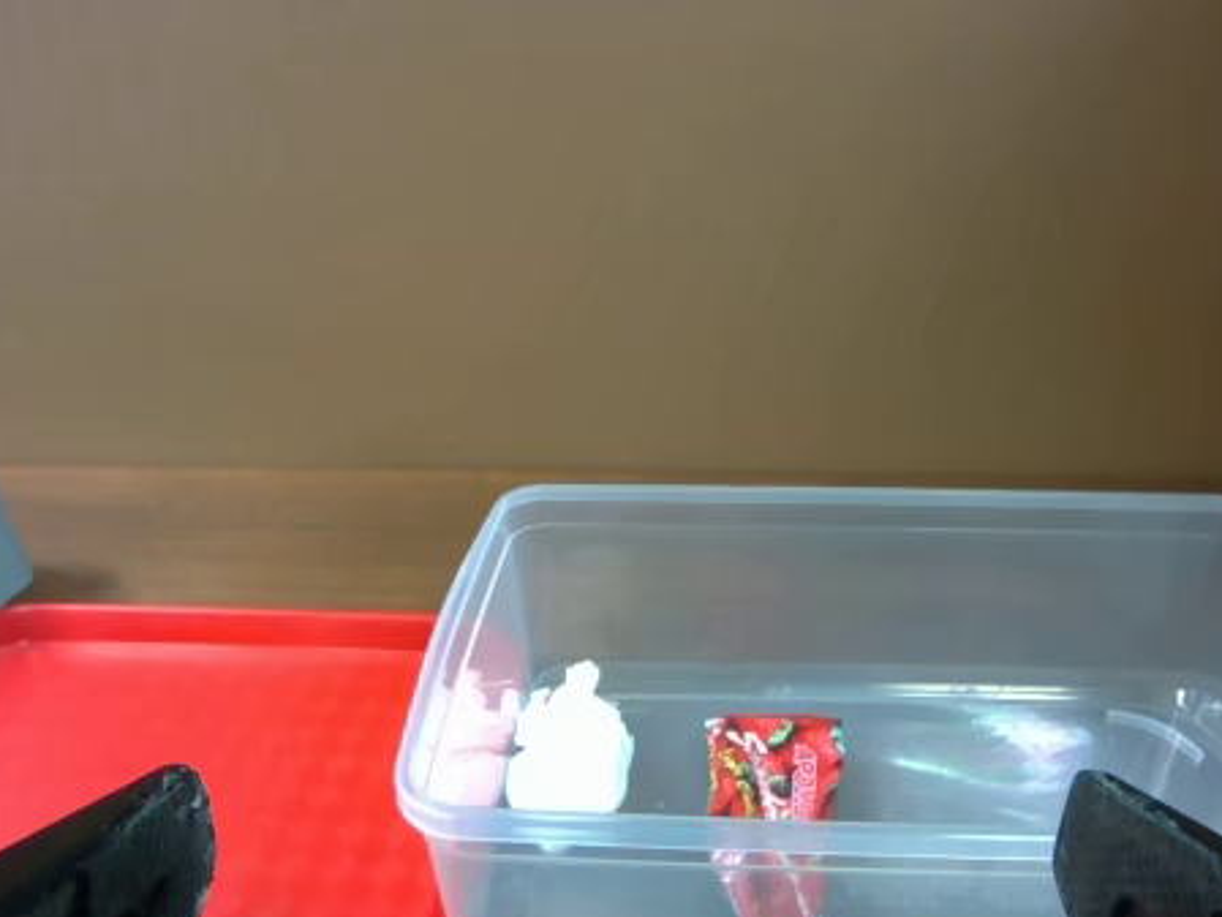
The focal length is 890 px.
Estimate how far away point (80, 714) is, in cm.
39.3
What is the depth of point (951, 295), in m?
0.580
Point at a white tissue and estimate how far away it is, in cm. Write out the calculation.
Position in the image: (572, 736)
Edges: (514, 734), (628, 739)
Apparent size = sqrt((628 - 514)^2 + (739 - 734)^2) = 114 px
Actual size: about 4.6 cm
Distance from the camera = focal length * actual size / apparent size = 890 * 4.6 / 114 = 35.9 cm
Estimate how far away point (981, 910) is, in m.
0.215
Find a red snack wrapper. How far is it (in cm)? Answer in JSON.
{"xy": [771, 749], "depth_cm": 35.4}
